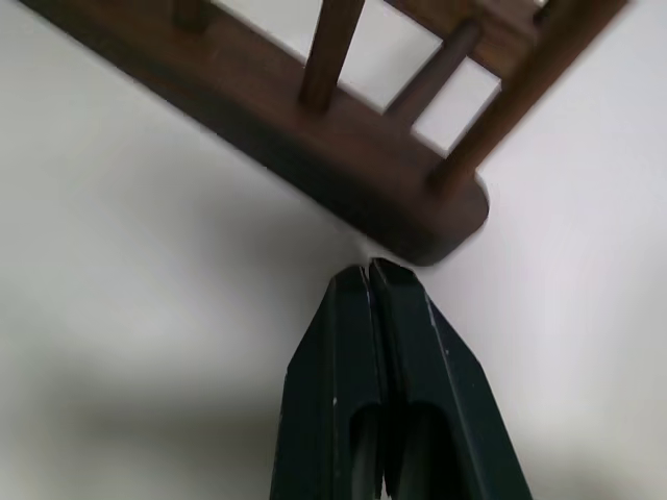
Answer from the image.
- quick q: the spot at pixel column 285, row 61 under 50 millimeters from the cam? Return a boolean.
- False
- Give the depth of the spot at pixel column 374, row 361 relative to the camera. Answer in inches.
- 2.5 inches
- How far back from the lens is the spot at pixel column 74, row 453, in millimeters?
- 78 millimeters
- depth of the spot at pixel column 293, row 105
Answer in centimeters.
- 10.0 centimeters
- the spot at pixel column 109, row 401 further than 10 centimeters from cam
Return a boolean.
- False
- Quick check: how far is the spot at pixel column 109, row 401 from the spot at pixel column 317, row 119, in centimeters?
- 7.7 centimeters
